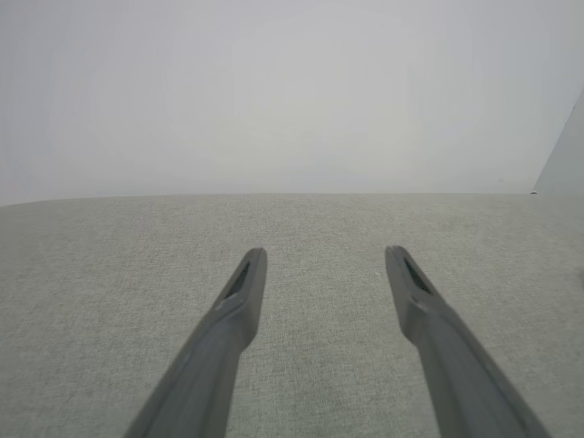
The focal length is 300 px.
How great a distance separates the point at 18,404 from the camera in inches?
7.14

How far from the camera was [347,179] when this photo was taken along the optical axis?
600mm

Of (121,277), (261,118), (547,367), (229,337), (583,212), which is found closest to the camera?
(229,337)

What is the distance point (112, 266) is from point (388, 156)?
0.493 metres

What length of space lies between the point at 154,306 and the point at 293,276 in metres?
0.106

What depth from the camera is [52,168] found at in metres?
0.520

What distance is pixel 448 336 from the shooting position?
67mm

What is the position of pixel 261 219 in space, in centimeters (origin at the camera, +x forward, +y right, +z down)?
(33.7, -3.2, 0.0)

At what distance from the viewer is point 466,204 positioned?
0.369 metres

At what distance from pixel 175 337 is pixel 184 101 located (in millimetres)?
394

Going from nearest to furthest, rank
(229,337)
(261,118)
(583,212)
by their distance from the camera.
(229,337), (583,212), (261,118)

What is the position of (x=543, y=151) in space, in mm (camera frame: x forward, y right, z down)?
(630, 592, -160)

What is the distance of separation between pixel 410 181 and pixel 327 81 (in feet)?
0.916

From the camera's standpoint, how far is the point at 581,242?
30.1 cm

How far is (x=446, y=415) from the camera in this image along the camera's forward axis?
6.0 centimetres

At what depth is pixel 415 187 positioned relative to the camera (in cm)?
63.4

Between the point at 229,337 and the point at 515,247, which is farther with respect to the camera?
the point at 515,247

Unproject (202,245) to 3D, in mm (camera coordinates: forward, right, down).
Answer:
(299, -84, 25)

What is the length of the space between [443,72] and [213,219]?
0.477m

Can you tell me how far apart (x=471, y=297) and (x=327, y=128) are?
0.392m

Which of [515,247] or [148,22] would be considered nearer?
[515,247]

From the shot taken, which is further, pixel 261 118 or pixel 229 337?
pixel 261 118

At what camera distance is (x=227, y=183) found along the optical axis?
57.1 centimetres
